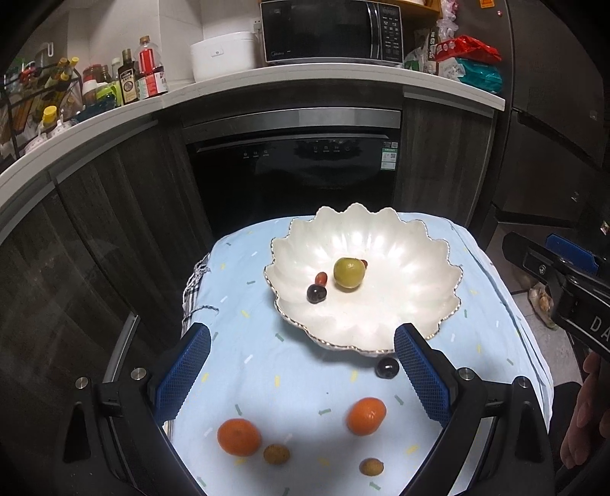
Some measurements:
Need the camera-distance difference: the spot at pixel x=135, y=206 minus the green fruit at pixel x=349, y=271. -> 8.9 cm
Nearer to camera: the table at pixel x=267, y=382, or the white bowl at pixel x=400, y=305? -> the table
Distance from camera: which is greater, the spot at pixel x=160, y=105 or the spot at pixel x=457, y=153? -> the spot at pixel x=457, y=153
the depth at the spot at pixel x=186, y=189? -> 61.6 cm
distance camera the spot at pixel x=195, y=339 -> 8.8 cm
